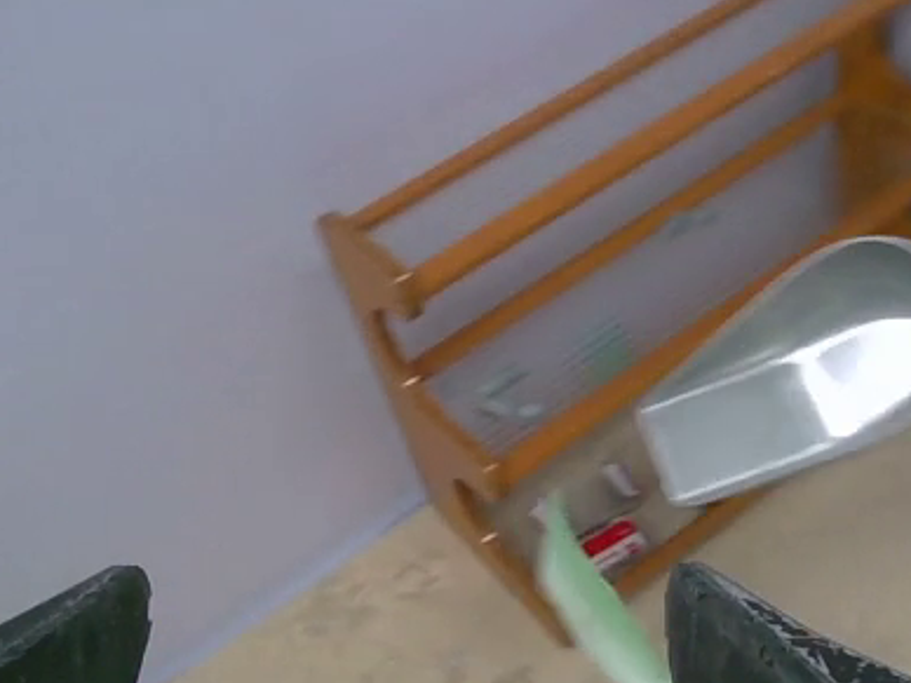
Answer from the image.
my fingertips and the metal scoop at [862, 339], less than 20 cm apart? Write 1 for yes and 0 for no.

0

